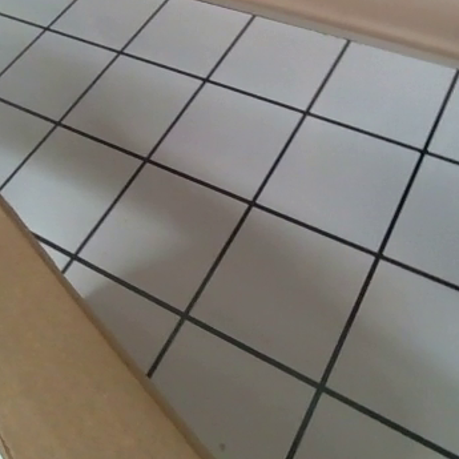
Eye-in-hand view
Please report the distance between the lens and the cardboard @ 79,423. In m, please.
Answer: 0.176 m.
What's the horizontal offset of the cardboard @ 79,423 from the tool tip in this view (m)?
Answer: Left by 0.046 m.
